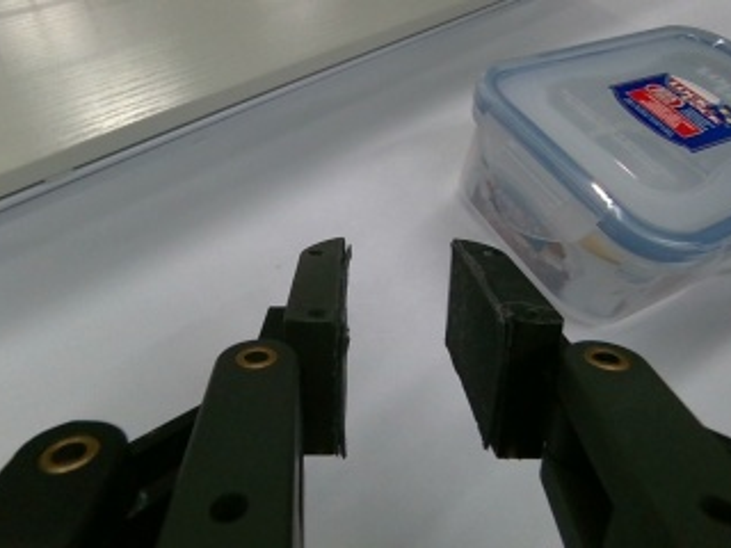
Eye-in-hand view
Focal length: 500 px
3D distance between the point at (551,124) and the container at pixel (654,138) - 0.032 meters.
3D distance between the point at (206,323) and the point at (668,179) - 0.148 meters.
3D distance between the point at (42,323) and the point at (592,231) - 0.169 meters.
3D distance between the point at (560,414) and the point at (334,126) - 0.182 meters.
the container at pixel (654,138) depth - 0.157 meters.
